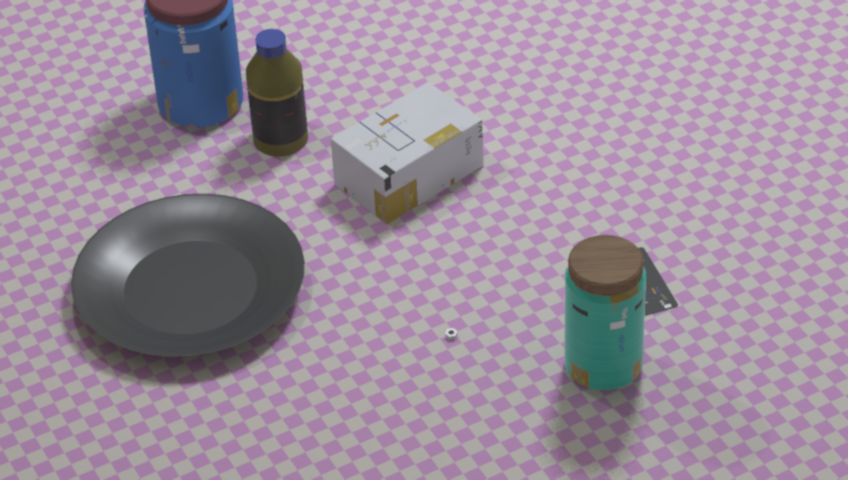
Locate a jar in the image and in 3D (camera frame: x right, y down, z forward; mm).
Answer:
(604,312), at (156, 63, 2069)

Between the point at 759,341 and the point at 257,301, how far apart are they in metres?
0.466

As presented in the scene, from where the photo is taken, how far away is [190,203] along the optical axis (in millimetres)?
2316

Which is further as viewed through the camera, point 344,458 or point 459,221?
point 459,221

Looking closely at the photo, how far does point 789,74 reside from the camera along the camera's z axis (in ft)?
8.057

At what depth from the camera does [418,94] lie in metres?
2.360

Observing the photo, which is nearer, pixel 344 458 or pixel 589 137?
pixel 344 458

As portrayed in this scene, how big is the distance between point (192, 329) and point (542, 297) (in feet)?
1.072

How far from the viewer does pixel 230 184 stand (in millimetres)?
2364

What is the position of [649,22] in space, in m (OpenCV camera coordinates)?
(0.238, -0.230, 2.526)

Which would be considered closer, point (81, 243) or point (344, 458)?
point (344, 458)

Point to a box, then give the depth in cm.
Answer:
(407,152), 229.7 cm

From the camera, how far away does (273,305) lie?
2.216 m

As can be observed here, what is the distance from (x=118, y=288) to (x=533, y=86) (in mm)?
493

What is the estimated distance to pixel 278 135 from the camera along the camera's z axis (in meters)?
2.372

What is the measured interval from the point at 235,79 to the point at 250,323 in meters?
0.319

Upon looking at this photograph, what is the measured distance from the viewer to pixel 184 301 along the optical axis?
224.0 cm

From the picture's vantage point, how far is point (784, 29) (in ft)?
8.233

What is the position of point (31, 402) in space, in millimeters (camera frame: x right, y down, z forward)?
(-354, 147, 2159)
